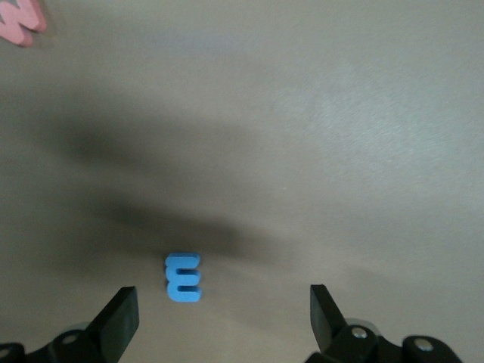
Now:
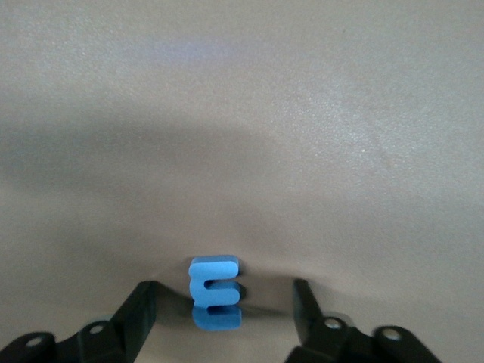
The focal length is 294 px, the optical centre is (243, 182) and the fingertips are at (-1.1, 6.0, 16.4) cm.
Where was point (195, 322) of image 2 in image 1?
[169, 296]
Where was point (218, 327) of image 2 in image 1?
[184, 299]
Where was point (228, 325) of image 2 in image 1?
[191, 299]
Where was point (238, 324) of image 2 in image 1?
[198, 298]
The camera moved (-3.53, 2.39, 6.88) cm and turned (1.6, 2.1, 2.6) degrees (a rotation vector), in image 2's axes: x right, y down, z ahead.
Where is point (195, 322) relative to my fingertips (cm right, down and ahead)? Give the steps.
In image 1: (169, 296)
Lens distortion: small
Without the rotation = (169, 296) rotated by (-1.6, -2.1, -2.6) degrees = (162, 310)
Parallax in x = 162 - 195 = -33 px
Pixels from centre = 162 - 243 = -81 px
Depth = (focal length * move right - pixels from centre * move ahead) / parallax = (294 * (-3.53) - (-81) * 6.88) / (-33) = (-1037.82 - (-557.28)) / (-33) = -480.54 / (-33) = 14.6 cm
Right of the camera = (x - centre x) * depth / focal length = (195 - 243) * 14.6 / 294 = -2.4 cm
Down from the camera = (y - centre y) * depth / focal length = (322 - 182) * 14.6 / 294 = 7.0 cm
Offset = (right, down, depth) - fingertips = (-2.4, 7.0, 14.6) - (-1.1, 6.0, 16.4) = (-1.3, 1.0, -1.8) cm
Would the fingertips close on that exact spot? yes
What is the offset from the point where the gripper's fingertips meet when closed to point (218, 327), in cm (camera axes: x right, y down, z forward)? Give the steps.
In image 1: (184, 299)
Lens distortion: small
Without the rotation = (184, 299) rotated by (-1.6, -2.1, -2.6) degrees = (178, 312)
Parallax in x = 178 - 218 = -40 px
Pixels from centre = 178 - 243 = -65 px
Depth = (focal length * move right - pixels from centre * move ahead) / parallax = (294 * (-3.53) - (-65) * 6.88) / (-40) = (-1037.82 - (-447.2)) / (-40) = -590.62 / (-40) = 14.8 cm
Right of the camera = (x - centre x) * depth / focal length = (218 - 243) * 14.8 / 294 = -1.3 cm
Down from the camera = (y - centre y) * depth / focal length = (327 - 182) * 14.8 / 294 = 7.3 cm
Offset = (right, down, depth) - fingertips = (-1.3, 7.3, 14.8) - (-1.1, 6.0, 16.4) = (-0.2, 1.3, -1.6) cm
Would the fingertips close on that exact spot? maybe
